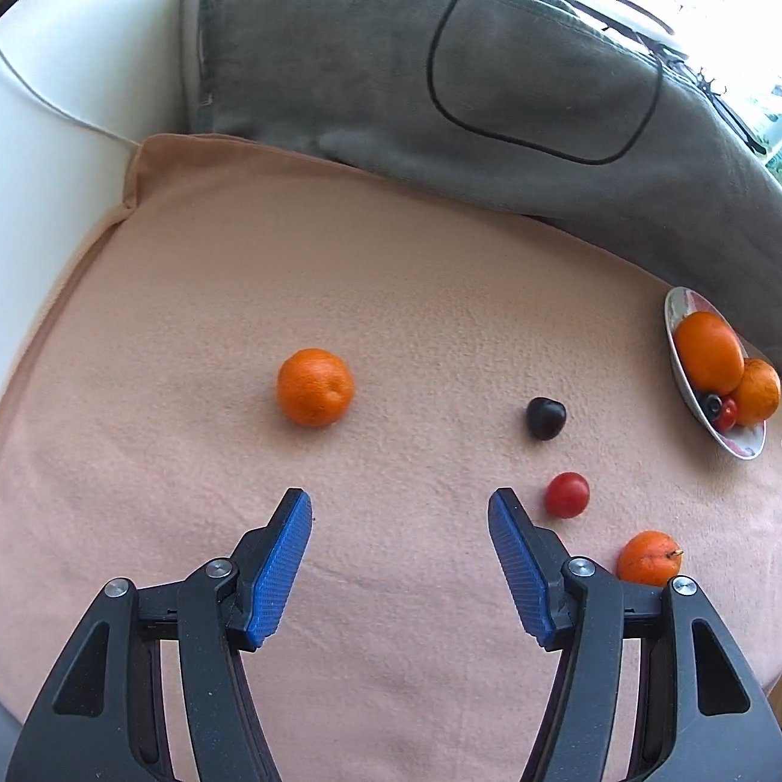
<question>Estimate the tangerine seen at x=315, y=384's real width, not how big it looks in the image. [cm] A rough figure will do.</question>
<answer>4 centimeters</answer>
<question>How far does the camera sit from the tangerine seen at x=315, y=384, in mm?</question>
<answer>160 millimeters</answer>
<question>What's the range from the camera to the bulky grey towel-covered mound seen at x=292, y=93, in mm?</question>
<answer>205 millimeters</answer>
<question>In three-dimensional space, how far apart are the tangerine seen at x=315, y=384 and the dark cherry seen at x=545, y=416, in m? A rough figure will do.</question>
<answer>0.12 meters</answer>
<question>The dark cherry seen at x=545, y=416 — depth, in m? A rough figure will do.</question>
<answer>0.19 meters</answer>
